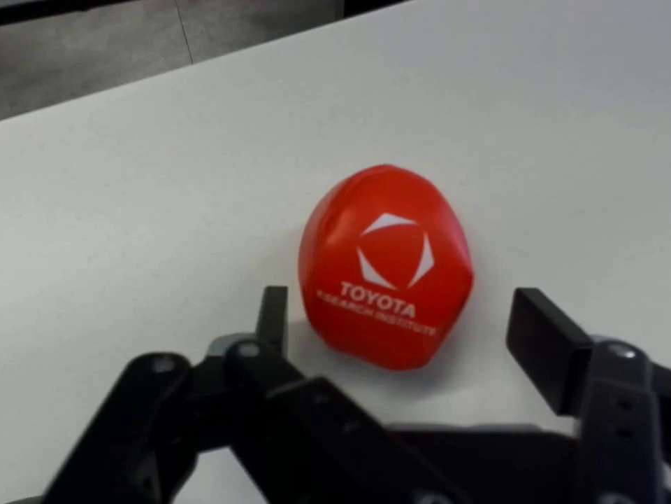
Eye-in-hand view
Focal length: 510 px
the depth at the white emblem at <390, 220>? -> Approximately 129 mm.
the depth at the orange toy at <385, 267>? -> Approximately 128 mm.
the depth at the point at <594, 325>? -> Approximately 183 mm.
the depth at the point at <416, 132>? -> Approximately 182 mm.
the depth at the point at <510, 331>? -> Approximately 166 mm.
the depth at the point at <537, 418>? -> Approximately 183 mm.
